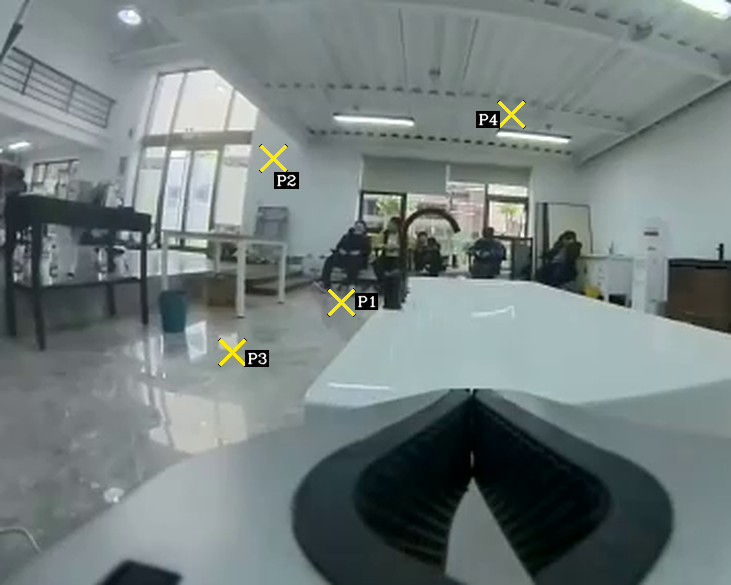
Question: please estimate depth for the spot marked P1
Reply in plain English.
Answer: Looks like 4.33m.

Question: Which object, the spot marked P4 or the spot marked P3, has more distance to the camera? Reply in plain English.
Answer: That's the spot marked P4.

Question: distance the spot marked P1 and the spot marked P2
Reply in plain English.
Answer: 3.46m

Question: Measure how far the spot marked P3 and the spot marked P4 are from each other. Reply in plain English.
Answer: About 4.54m.

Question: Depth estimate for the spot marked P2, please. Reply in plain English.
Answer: I'd estimate 5.90m.

